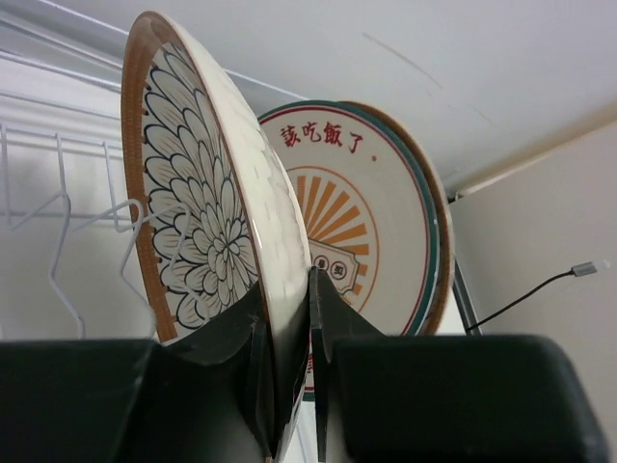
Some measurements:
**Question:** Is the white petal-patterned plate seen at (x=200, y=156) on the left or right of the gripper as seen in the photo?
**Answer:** Left, no doubt.

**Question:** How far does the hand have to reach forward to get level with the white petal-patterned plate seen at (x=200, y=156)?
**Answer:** Around 0.075 m forward.

